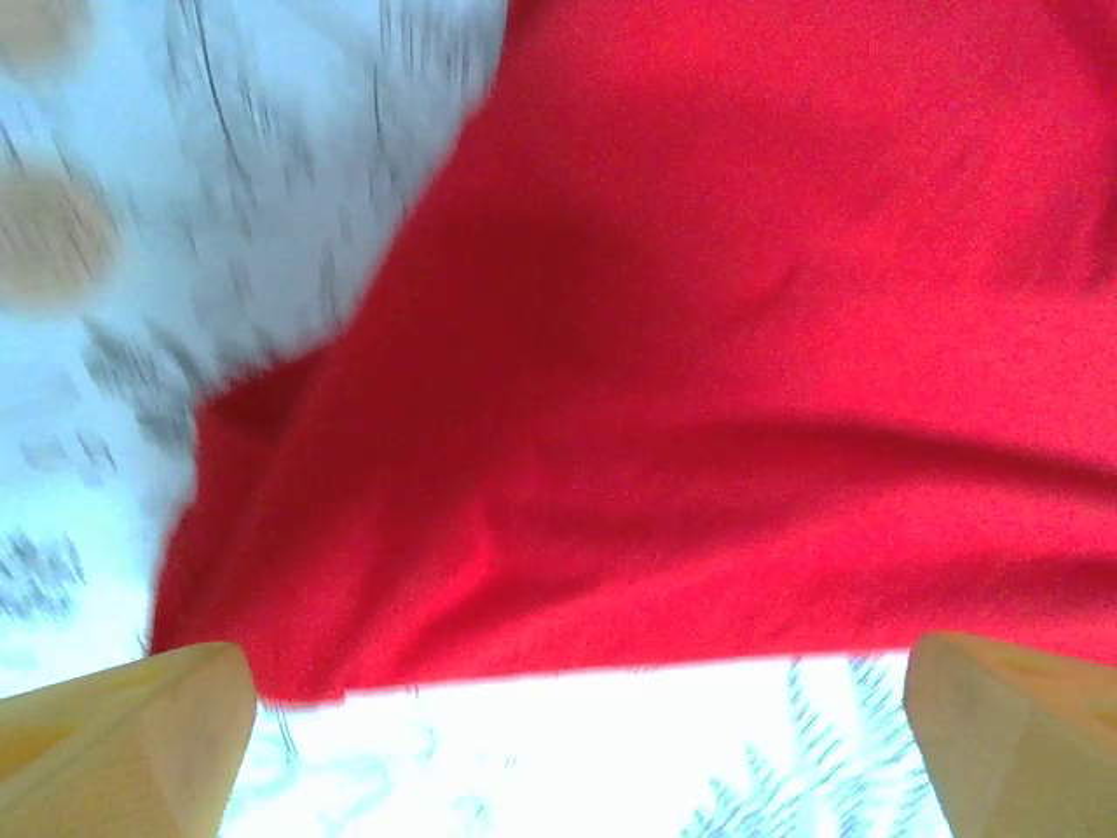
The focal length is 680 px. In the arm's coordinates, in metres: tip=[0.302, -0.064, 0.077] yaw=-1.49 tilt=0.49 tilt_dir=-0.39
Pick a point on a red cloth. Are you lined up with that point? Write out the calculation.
Red cloth: at (726, 358)
Going straight down, the gripper lands at: (519, 580)
Error right in the image ≈ 0.048 m
Error up in the image ≈ 0.046 m
Image right, in the arm's axes = (cos(yaw), sin(yaw)) = (cos(-1.49), sin(-1.49)) = (0.081, -0.997)
Image up, in the arm's axes = (-sin(yaw), cos(yaw)) = (0.997, 0.081)
Move = error right · image right + error up · image up = 0.048 · (0.081, -0.997) + 0.046 · (0.997, 0.081) = (0.050, -0.044) m
Target = tip + move = (0.302, -0.064) + (0.050, -0.044) = (0.352, -0.108) m
Length of the move = √(0.050² + (-0.044)²) = 0.067 m
Lined up (within 0.02 m)? 0.067 ≥ 0.02, so no
